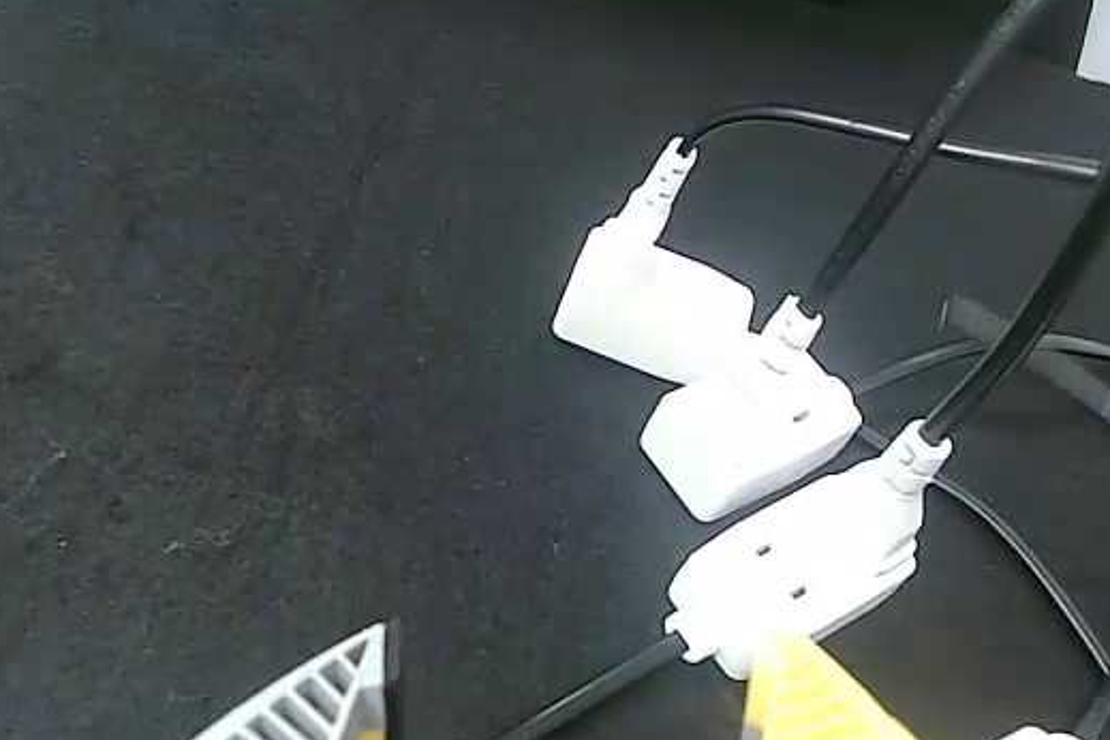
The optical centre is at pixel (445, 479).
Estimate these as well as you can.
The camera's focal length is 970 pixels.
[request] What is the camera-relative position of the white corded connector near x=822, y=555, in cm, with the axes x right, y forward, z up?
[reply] (8.1, 21.1, -1.6)
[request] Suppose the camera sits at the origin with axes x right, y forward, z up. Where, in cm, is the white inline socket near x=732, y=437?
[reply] (6.7, 22.8, 1.0)
